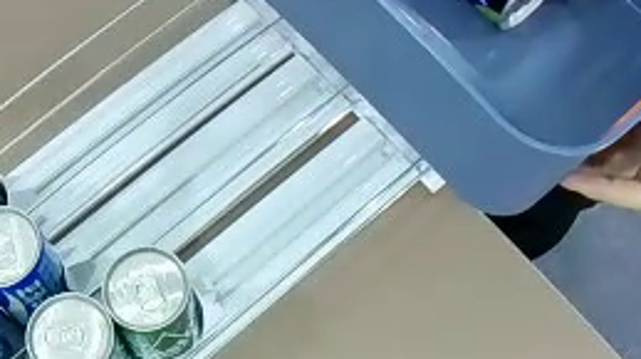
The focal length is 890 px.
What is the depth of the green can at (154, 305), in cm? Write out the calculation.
Physical size ≈ 4.6 cm
Opposite edges: (120, 323), (191, 287)
Apparent size = √((191 - 120)² + (323 - 287)²) = 80 px
Depth = focal length × physical size / apparent size = 890 × 4.6 / 80 = 51.2 cm
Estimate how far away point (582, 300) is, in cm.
161.0
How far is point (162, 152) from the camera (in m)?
0.683
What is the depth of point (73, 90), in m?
0.703
